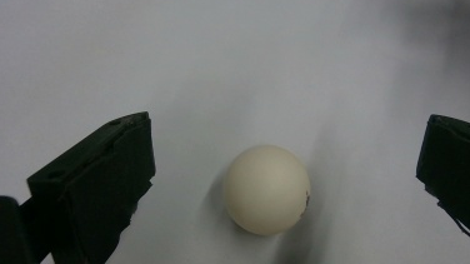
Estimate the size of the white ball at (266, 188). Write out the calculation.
Real size ≈ 3.8 cm
Edge pixels: (246, 230), (286, 150)
Apparent size = √((286 - 246)² + (230 - 150)²) = 89 px
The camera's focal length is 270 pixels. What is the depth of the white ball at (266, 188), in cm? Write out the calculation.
Distance = focal length · real size / apparent size = 270 · 3.8 / 89 = 11.5 cm
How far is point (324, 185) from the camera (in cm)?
14.8
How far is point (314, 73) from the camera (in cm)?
19.0
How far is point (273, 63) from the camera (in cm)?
19.2
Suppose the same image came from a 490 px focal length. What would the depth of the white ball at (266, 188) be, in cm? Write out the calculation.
Distance = focal length · real size / apparent size = 490 · 3.8 / 89 = 20.9 cm
